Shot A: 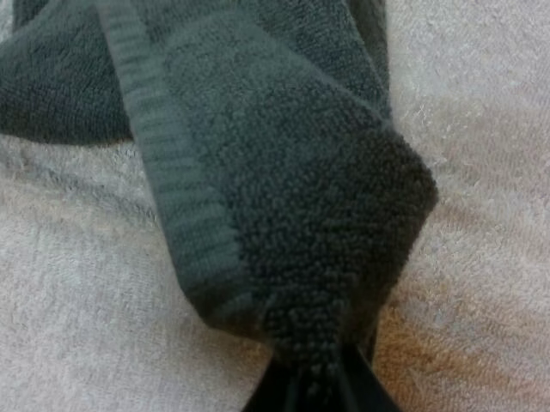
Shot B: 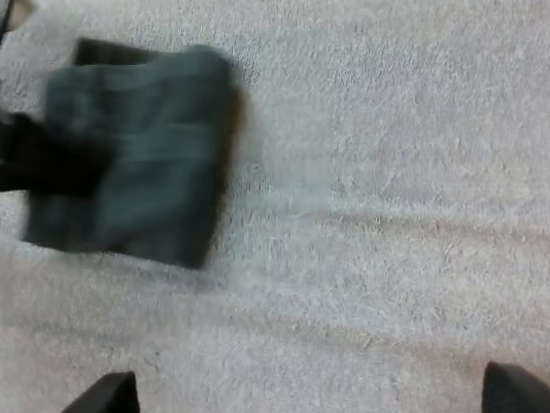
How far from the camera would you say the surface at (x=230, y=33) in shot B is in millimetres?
It's about 452 millimeters away.
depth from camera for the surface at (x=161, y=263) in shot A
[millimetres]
Roughly 259 millimeters from the viewpoint.
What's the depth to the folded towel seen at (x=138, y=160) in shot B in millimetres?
Looks like 430 millimeters.
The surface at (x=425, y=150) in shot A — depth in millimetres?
Depth: 266 millimeters.
